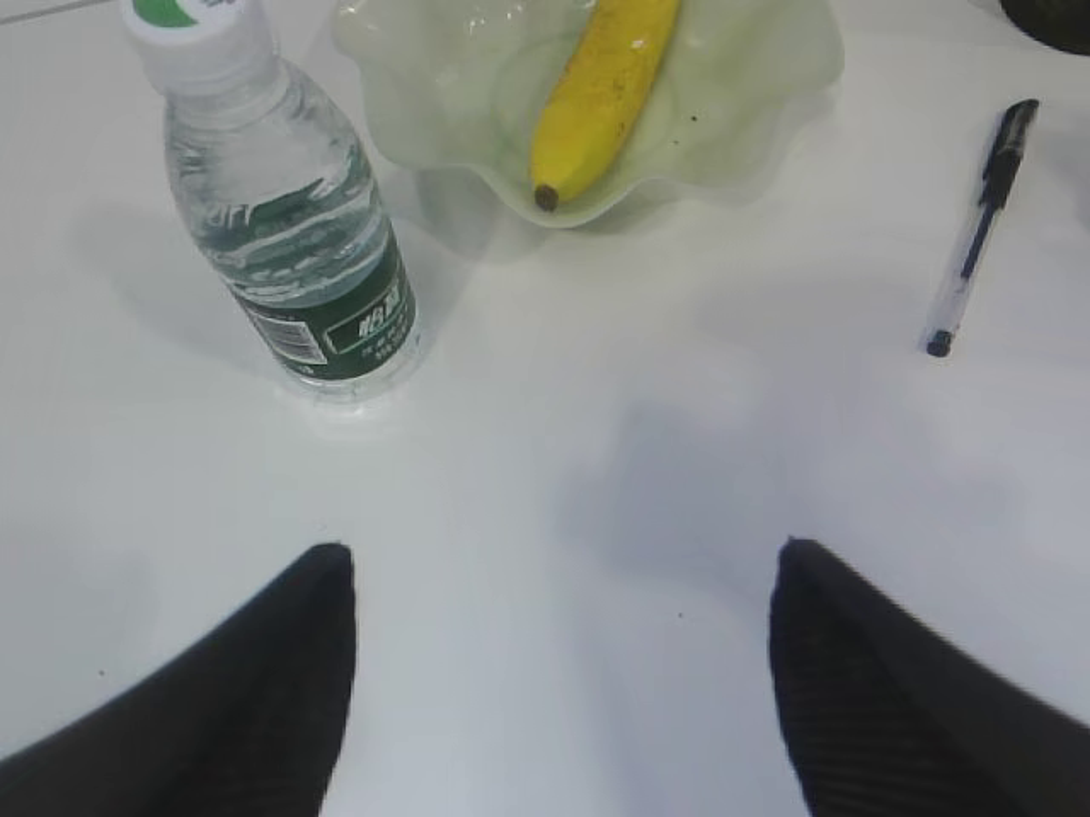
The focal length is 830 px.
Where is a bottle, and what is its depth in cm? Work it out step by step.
Position in the image: (278, 203)
Opposite edges: (185, 219), (365, 156)
Apparent size = √((365 - 185)² + (219 - 156)²) = 191 px
True size ≈ 5.5 cm
Distance = focal length × true size / apparent size = 830 × 5.5 / 191 = 23.9 cm
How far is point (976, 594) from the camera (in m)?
0.307
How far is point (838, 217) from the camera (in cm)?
38.3
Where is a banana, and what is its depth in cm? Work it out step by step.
Position in the image: (600, 94)
Opposite edges: (561, 80), (638, 118)
Apparent size = √((638 - 561)² + (118 - 80)²) = 86 px
True size ≈ 3.8 cm
Distance = focal length × true size / apparent size = 830 × 3.8 / 86 = 36.7 cm
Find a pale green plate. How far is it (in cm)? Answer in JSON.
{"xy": [460, 72], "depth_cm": 41.7}
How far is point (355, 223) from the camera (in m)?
0.257
